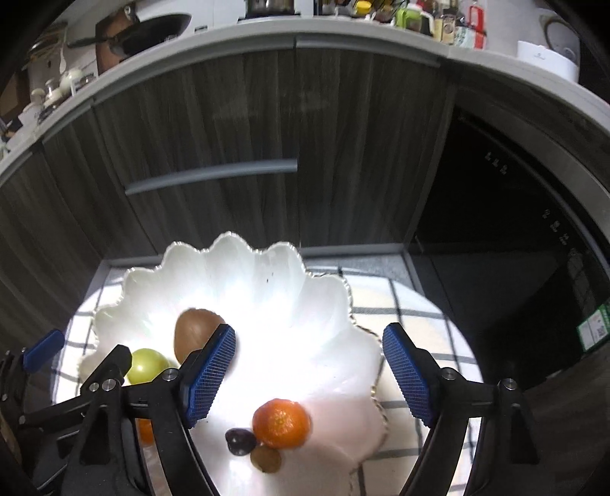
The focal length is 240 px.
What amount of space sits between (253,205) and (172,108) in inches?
15.20

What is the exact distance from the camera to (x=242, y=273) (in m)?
0.240

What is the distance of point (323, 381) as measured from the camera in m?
0.191

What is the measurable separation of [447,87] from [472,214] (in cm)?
34.5

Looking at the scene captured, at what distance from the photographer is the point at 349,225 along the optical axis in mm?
781

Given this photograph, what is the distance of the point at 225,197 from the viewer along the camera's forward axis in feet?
2.165

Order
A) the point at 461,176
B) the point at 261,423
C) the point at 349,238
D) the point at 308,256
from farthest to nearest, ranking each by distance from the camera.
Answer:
the point at 308,256 > the point at 349,238 > the point at 461,176 > the point at 261,423

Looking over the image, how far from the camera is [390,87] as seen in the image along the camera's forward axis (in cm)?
42.6

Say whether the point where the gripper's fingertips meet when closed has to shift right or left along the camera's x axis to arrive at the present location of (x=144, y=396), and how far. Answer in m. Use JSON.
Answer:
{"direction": "left", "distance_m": 0.061}

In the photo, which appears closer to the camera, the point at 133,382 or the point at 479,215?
the point at 133,382

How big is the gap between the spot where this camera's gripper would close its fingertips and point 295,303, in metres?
0.097

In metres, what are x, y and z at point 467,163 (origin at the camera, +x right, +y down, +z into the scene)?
(0.378, -0.235, 0.427)

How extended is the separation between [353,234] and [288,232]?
229 millimetres

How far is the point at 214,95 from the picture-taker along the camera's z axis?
0.424 m

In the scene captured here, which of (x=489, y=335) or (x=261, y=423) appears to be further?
(x=489, y=335)

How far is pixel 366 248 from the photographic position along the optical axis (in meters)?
0.877

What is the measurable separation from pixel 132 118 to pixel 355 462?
791mm

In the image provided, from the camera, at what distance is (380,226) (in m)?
0.793

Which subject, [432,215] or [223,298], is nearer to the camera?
[223,298]

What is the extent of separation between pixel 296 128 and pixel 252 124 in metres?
0.111

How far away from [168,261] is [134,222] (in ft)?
2.269

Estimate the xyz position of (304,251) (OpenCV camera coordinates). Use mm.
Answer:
(-14, -43, 869)

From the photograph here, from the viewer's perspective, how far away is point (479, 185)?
40.1cm

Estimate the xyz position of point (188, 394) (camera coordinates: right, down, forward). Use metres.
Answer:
(-0.042, 0.046, 0.065)

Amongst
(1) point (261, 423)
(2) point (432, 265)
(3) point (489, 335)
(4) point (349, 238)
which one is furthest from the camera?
(4) point (349, 238)

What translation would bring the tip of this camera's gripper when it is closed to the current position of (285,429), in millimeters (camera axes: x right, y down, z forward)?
(-18, 87, 14)

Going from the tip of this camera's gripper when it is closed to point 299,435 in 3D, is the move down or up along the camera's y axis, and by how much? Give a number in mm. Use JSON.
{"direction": "down", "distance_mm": 96}
